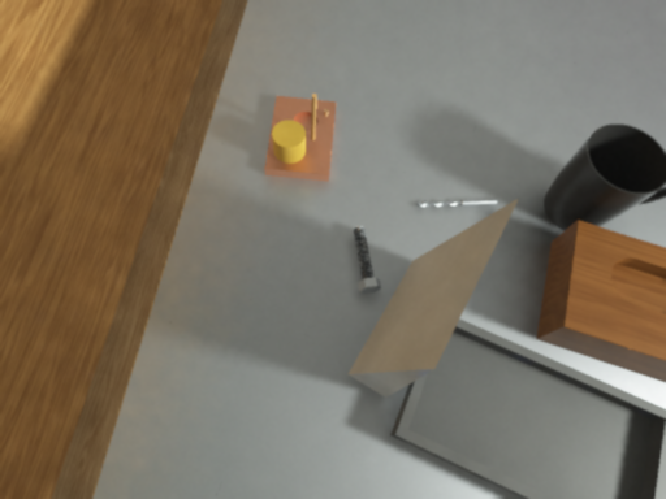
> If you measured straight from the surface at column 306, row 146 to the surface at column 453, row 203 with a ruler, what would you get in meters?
0.165 meters
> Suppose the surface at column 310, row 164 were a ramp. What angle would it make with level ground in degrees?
0°
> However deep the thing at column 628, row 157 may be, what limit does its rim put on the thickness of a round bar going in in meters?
0.071 meters
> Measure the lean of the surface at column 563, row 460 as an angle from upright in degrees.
90°
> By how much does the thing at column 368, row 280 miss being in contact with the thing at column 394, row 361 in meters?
0.014 meters
